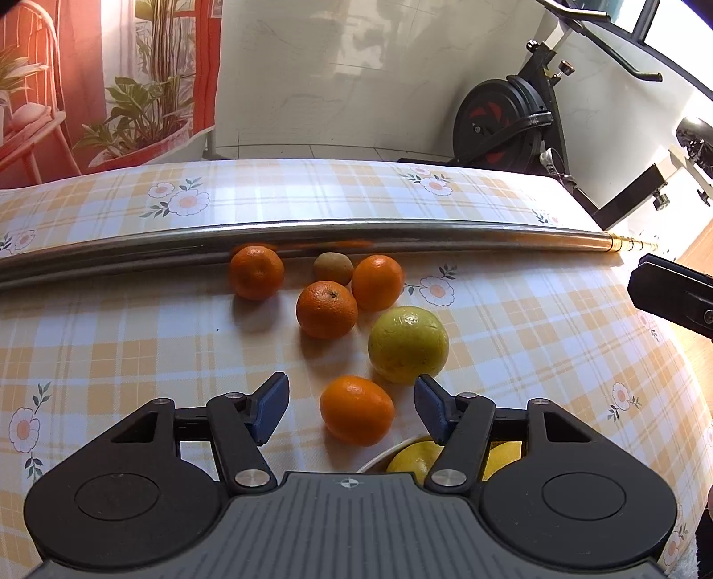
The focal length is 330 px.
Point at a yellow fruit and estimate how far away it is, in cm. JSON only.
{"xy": [407, 340], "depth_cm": 17.8}
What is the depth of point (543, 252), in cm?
33.1
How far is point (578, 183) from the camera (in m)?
0.977
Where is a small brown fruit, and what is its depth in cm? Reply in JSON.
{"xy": [333, 266], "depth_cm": 22.2}
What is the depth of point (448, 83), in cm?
116.7
